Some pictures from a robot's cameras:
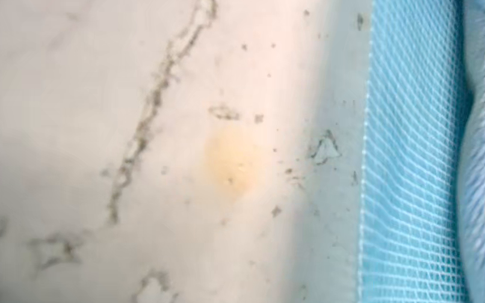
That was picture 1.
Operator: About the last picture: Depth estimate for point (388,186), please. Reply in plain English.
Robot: About 101mm.
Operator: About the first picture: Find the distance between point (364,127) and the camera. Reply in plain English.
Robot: Roughly 99mm from the viewpoint.
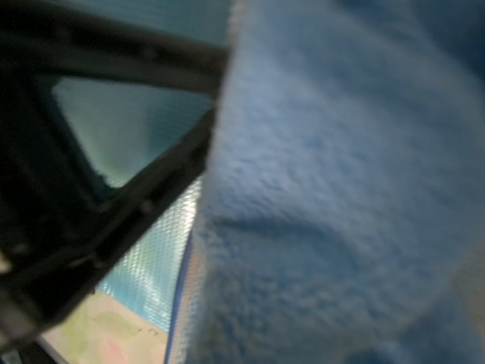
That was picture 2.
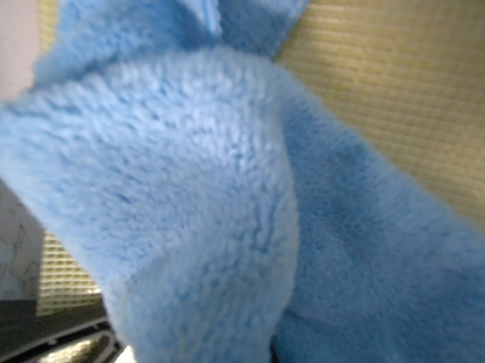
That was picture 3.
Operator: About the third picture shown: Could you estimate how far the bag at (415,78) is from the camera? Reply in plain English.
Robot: 64mm from the camera.
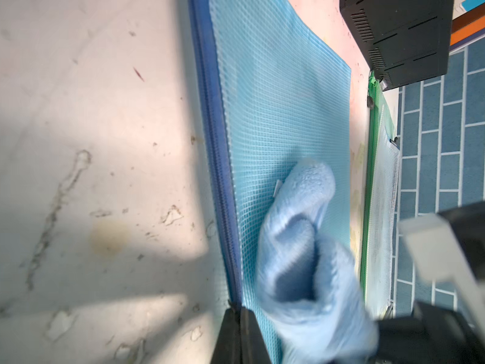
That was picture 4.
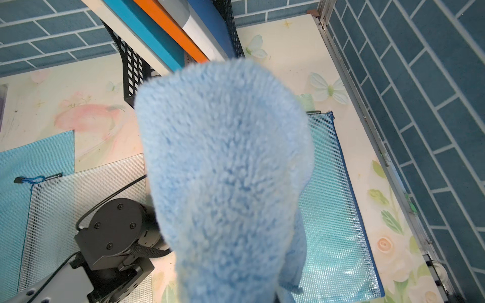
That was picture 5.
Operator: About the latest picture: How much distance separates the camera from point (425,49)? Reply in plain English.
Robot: Roughly 309mm.
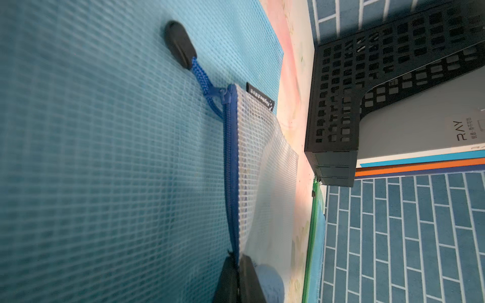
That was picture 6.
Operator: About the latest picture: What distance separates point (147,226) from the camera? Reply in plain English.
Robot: Around 77mm.
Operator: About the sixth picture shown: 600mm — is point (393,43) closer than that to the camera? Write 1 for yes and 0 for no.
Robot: 1
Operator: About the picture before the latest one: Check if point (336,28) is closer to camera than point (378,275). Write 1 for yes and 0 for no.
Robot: 0
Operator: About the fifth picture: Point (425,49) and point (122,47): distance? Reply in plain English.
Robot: Estimated: 606mm.
